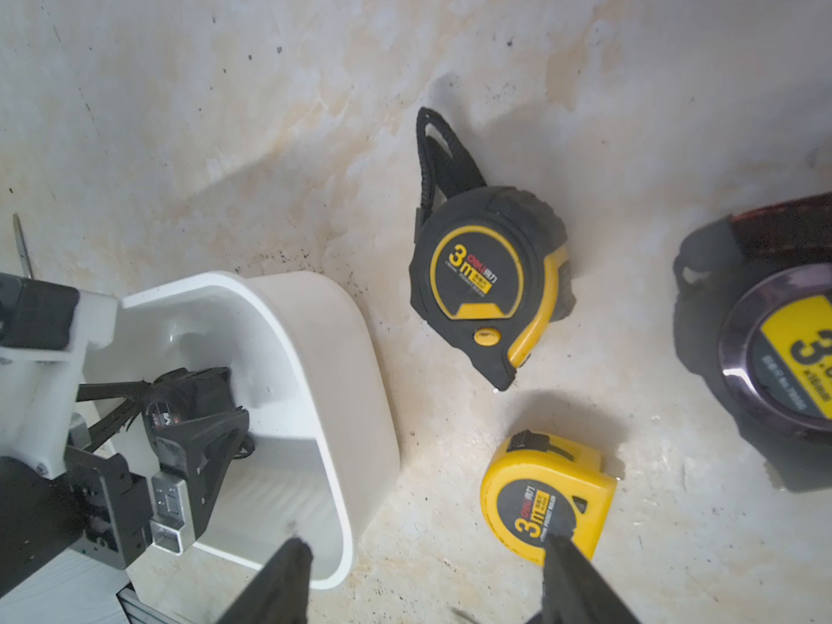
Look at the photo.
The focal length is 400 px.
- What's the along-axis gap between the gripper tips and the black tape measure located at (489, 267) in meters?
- 0.078 m forward.
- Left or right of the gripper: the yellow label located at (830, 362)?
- Right, as far as I can tell.
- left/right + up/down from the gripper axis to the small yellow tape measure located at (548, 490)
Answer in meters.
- Move the gripper 0.051 m right and 0.052 m down.
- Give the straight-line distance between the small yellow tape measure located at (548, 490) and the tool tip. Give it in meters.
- That's about 0.096 m.
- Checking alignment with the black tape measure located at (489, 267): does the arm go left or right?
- Right, judging by the image.
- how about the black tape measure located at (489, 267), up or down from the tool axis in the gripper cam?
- Shift up.
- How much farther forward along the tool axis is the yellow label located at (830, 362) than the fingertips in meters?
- Roughly 0.029 m ahead of the tips.
